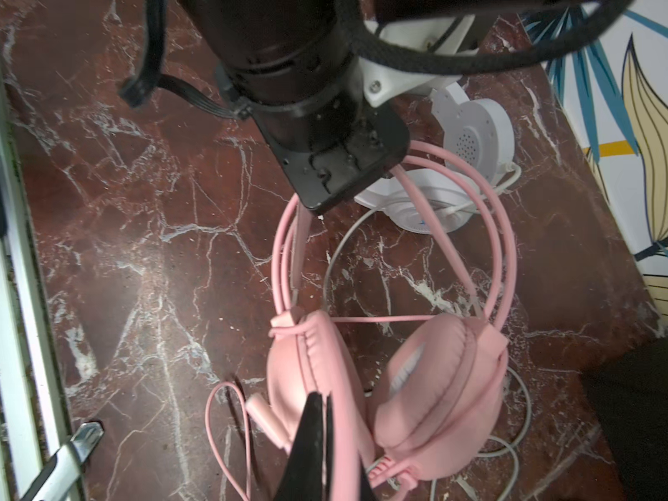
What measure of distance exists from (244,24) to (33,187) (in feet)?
1.218

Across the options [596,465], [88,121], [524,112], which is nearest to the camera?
[88,121]

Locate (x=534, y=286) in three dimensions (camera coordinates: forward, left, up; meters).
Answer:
(0.379, -0.259, -0.043)

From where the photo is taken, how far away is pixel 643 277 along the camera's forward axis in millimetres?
433

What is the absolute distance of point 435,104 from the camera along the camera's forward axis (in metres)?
0.365

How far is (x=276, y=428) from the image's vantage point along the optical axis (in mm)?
187

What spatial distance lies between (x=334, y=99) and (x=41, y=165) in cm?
37.7

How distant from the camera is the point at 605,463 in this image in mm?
357

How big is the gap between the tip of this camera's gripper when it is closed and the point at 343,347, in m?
0.099

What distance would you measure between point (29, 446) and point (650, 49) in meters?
0.795

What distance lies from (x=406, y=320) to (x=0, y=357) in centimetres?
42.4

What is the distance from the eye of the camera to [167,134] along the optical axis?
32.9cm

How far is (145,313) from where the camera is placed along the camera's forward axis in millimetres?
297

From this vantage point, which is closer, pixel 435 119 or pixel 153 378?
pixel 153 378

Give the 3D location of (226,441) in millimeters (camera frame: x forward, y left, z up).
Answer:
(292, 112, -186)

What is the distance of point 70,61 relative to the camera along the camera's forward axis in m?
0.323

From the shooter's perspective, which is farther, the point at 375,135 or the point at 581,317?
the point at 581,317

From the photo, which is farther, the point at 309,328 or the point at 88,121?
the point at 88,121

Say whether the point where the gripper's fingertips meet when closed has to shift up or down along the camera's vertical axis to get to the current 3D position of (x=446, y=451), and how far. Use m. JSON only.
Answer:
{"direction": "down", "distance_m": 0.055}

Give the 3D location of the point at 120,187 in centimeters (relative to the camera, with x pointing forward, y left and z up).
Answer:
(31.1, 24.5, 6.8)

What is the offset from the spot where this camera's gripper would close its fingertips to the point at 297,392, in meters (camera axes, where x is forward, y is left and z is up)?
(0.086, 0.019, -0.036)

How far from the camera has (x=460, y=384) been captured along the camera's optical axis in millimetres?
159

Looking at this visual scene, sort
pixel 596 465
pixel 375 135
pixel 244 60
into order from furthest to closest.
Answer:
pixel 596 465 → pixel 375 135 → pixel 244 60

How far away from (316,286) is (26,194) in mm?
334

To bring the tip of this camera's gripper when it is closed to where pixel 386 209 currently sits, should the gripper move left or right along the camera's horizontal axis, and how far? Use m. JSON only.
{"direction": "right", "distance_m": 0.064}

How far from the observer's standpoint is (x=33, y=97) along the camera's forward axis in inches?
12.21

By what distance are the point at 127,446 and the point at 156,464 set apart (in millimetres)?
33
